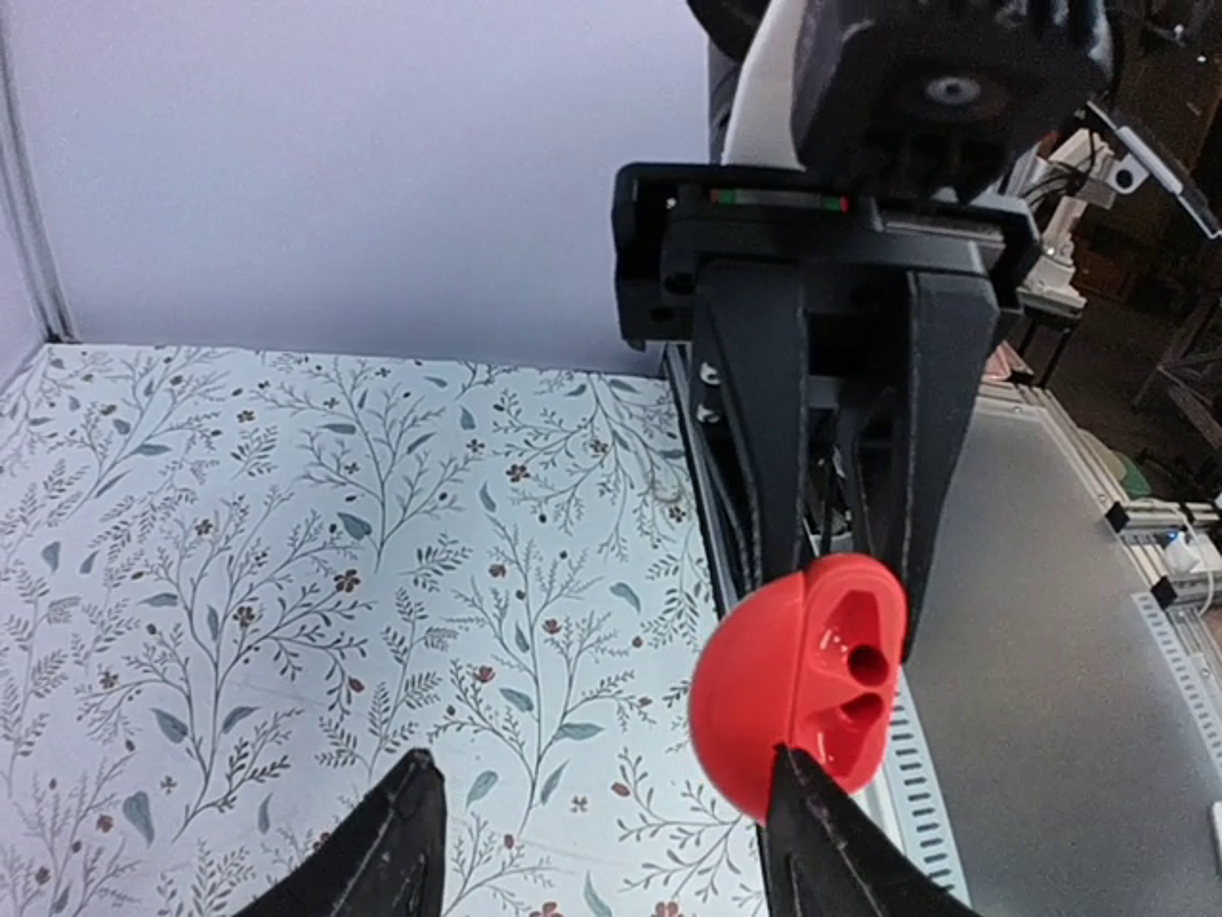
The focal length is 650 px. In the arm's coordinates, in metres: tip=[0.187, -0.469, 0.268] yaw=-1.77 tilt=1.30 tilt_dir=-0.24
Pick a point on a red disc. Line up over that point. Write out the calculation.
Red disc: at (799, 667)
Where the gripper would land: below the picture
Gap right in the picture ~ 0.030 m
Gap up in the picture ~ 0.015 m
Picture right, in the arm's axes = (cos(yaw), sin(yaw)) = (cos(-1.77), sin(-1.77)) = (-0.198, -0.980)
Picture up, in the arm's axes = (-sin(yaw), cos(yaw)) = (0.980, -0.198)
Move = gap right * picture right + gap up * picture up = 0.030 * (-0.198, -0.980) + 0.015 * (0.980, -0.198) = (0.009, -0.032) m
Goal = tip + move = (0.187, -0.469) + (0.009, -0.032) = (0.196, -0.501) m
Distance to move = sqrt(0.009**2 + (-0.032)**2) = 0.033 m
Lined up already (within 0.02 m)? 0.033 >= 0.02, so no
